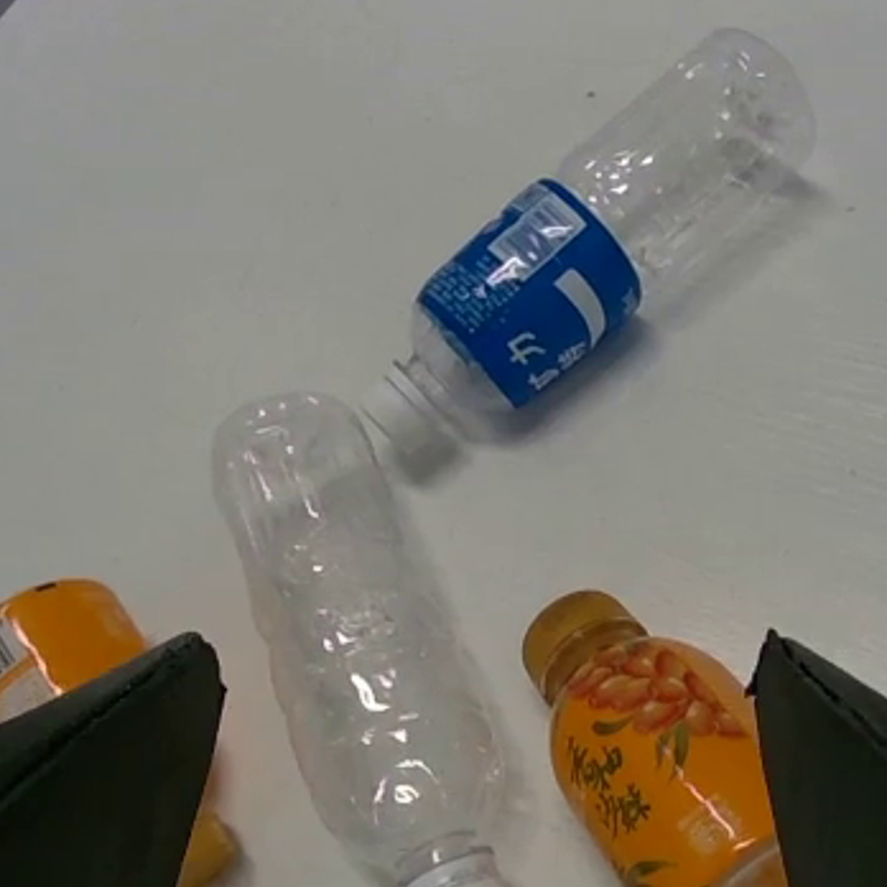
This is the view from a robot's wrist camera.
Relative to the gripper, the small plastic bottle at (648,202) is on the right.
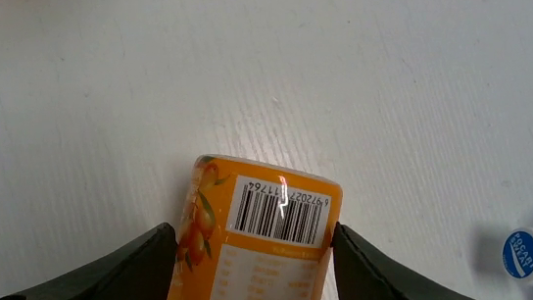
Relative to the gripper, the blue label at (520,254) is on the right.
